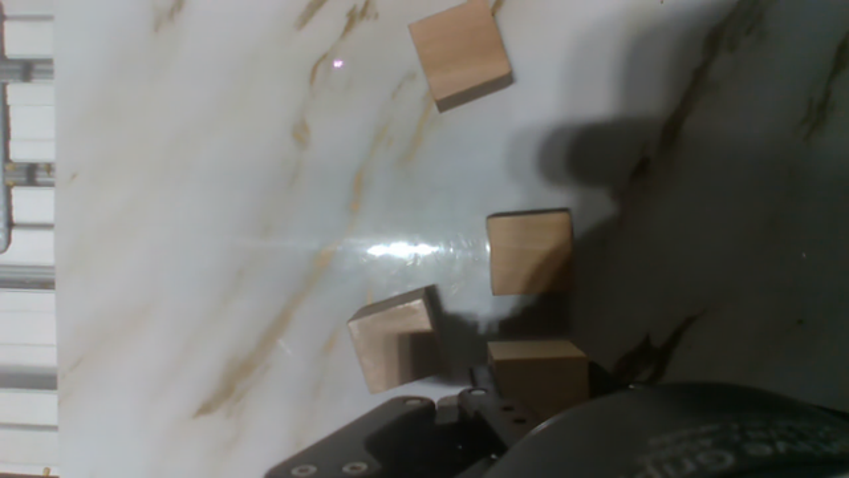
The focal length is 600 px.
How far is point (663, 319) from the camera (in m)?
0.248
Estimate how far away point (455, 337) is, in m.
0.254
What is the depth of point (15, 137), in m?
0.263
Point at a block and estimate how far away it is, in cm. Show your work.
Position in the image: (464, 60)
Edges: (423, 69), (500, 39)
Apparent size = sqrt((500 - 423)^2 + (69 - 39)^2) = 83 px
Real size: about 3.0 cm
Depth = focal length * real size / apparent size = 600 * 3.0 / 83 = 21.7 cm
